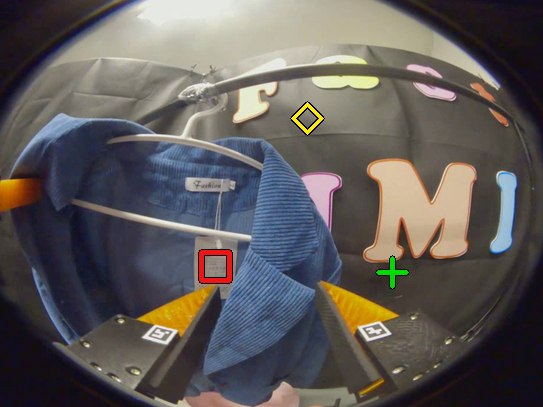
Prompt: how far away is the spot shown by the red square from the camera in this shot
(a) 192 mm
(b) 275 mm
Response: (a)

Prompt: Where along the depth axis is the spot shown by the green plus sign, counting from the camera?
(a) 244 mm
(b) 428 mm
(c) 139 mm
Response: (b)

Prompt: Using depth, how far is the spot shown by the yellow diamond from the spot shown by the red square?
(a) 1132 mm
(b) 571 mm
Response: (b)

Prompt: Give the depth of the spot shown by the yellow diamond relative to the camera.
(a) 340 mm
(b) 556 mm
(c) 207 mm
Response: (b)

